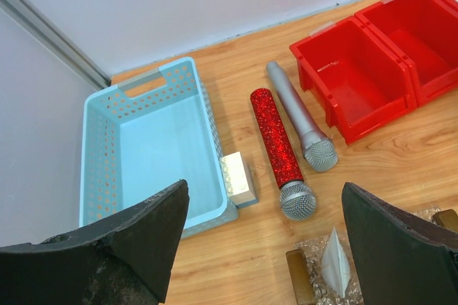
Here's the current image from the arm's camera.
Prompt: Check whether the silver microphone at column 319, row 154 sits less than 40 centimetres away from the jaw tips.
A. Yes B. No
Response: A. Yes

